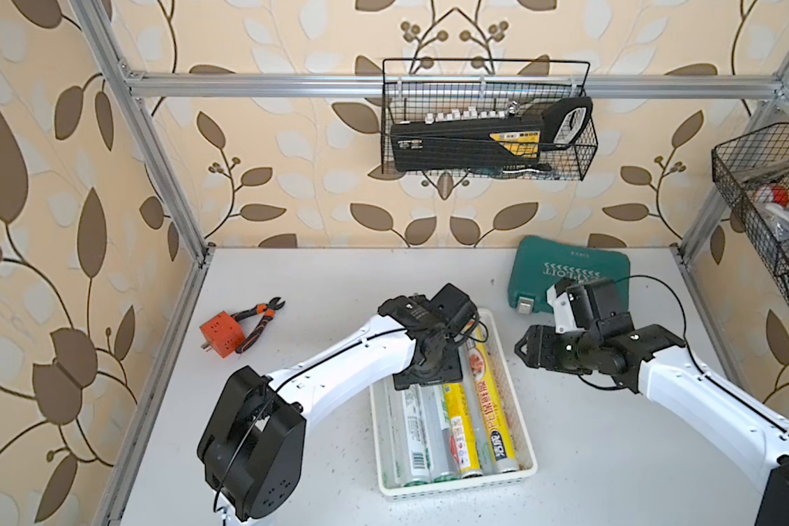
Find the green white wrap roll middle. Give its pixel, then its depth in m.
(392, 446), 0.872 m
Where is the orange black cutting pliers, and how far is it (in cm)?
(267, 311), 110.2 cm
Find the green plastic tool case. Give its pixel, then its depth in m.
(536, 265), 1.155 m
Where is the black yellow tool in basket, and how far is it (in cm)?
(518, 136), 82.3 cm
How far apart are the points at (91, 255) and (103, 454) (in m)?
0.349
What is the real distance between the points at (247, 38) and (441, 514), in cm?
87.3
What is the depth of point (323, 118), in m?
1.004
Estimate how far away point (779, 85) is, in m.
0.918
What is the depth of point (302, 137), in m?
1.032
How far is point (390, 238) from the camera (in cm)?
123.5
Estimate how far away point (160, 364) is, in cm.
108.8
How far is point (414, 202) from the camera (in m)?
1.157
